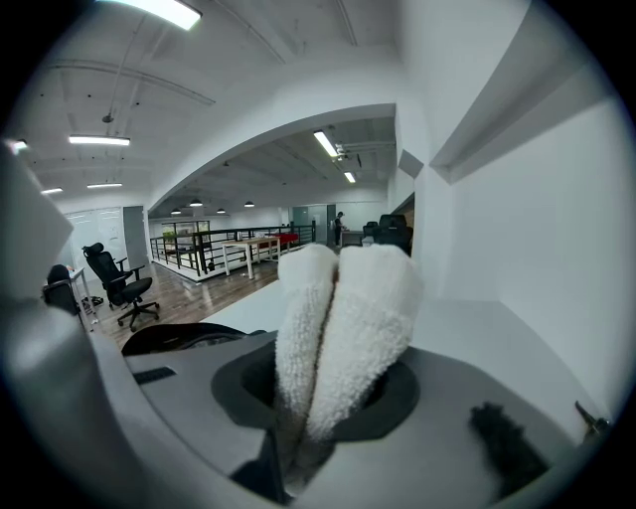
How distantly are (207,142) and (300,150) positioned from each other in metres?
2.781

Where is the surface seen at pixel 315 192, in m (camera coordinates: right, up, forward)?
(-0.183, 2.405, 5.351)

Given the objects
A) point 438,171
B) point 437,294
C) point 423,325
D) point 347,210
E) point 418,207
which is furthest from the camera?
point 347,210

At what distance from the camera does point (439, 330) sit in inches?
12.02

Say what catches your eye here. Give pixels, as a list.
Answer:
- white cloth (344, 319)

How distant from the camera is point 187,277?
8.836 feet

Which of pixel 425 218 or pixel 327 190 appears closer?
pixel 425 218

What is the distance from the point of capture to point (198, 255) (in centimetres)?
280.4

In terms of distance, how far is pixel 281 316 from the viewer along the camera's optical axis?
40.2cm

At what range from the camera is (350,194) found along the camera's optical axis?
527.0 centimetres

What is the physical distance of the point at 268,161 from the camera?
4379mm

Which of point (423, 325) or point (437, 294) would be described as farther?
point (437, 294)

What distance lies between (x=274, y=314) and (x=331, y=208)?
5.371m

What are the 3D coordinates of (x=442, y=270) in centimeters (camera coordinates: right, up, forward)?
(90.9, -10.7, 93.1)

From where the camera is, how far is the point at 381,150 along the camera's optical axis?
2.843 metres

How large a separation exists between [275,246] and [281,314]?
373.5cm

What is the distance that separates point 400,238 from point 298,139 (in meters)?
3.646

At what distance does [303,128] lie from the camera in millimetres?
1375
